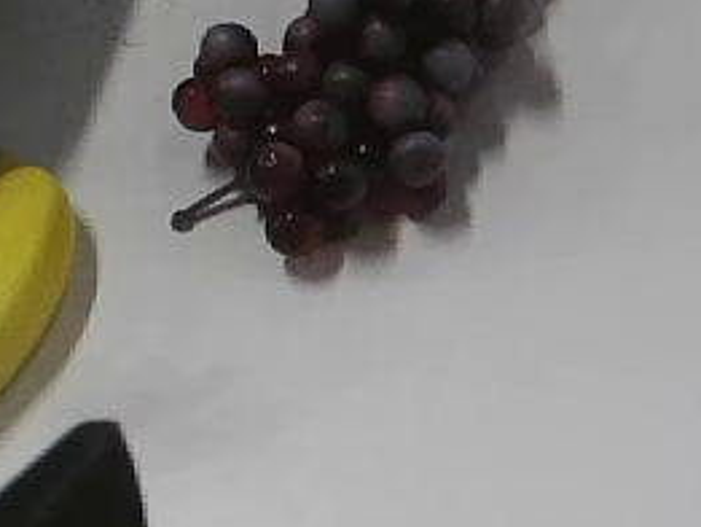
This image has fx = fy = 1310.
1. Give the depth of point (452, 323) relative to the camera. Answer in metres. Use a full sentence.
The estimated depth of point (452, 323) from the camera is 0.402 m.
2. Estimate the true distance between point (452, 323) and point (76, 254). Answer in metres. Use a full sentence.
distance from point (452, 323) to point (76, 254) is roughly 0.122 m
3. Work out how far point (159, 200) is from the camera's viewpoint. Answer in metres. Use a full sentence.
The distance between the lens and point (159, 200) is 0.442 m.
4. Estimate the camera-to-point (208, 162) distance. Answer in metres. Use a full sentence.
Looking through the camera, point (208, 162) is about 0.449 m away.
